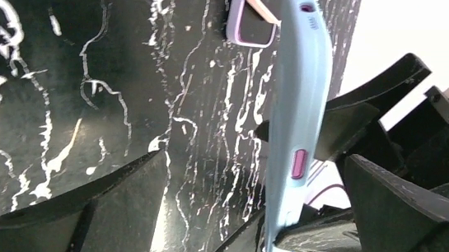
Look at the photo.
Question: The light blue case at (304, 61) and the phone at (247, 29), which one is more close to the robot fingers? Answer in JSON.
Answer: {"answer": "light blue case"}

